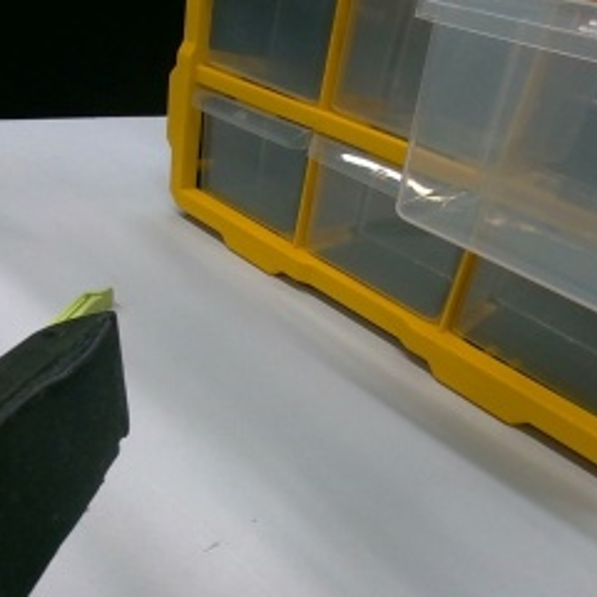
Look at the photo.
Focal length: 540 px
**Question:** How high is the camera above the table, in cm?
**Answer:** It's 18.6 cm up.

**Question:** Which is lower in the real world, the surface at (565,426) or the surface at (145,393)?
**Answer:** The surface at (145,393) is lower.

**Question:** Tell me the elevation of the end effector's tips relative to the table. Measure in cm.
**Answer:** I'd estimate 12.8 cm.

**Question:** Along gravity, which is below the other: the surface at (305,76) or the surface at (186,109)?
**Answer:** The surface at (186,109) is lower.

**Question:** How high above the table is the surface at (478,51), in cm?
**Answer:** It's 17.7 cm up.

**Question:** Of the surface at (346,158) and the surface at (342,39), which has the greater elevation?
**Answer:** It's the surface at (342,39).

